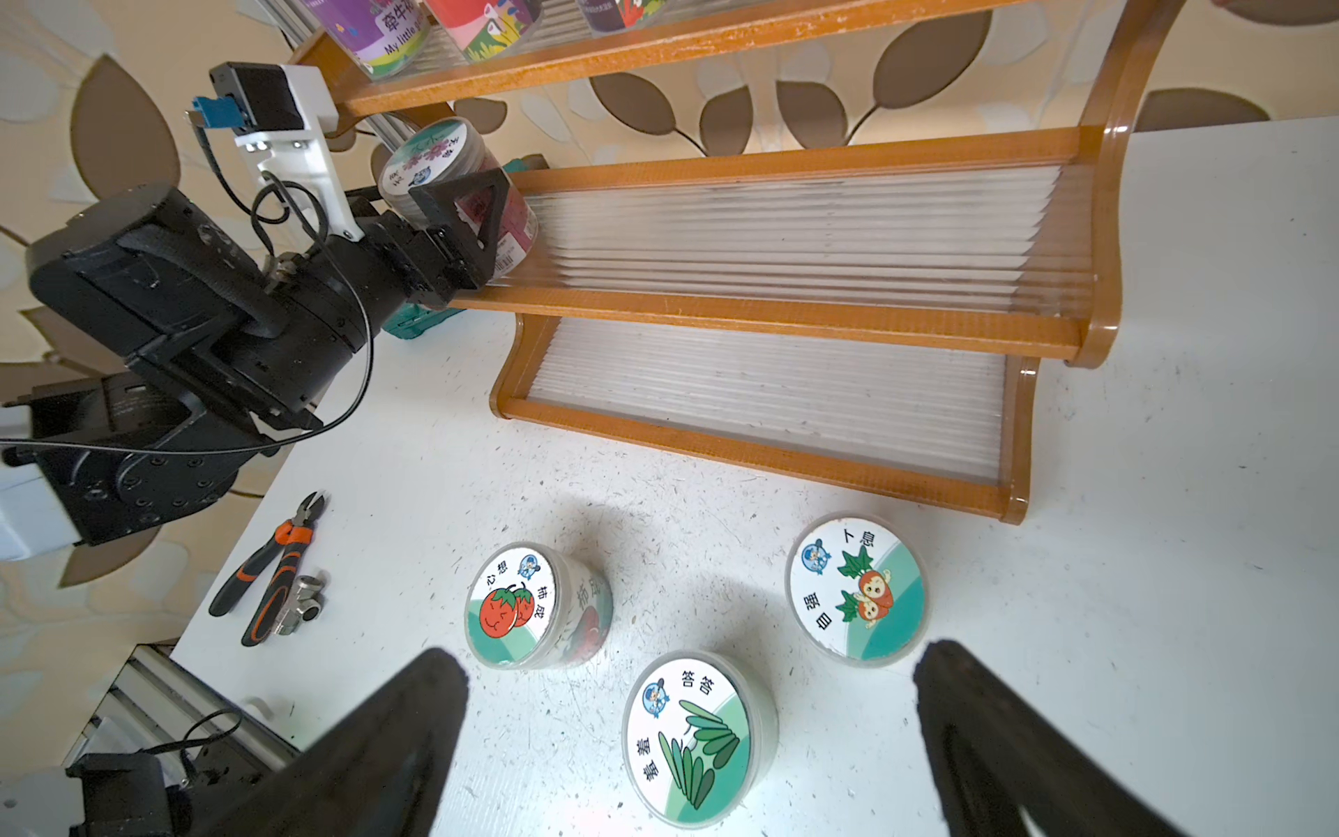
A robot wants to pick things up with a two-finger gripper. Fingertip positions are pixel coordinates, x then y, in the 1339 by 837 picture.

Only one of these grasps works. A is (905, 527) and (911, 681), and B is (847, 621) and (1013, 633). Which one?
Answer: A

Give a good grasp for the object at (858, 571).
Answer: [[786, 626], [939, 637]]

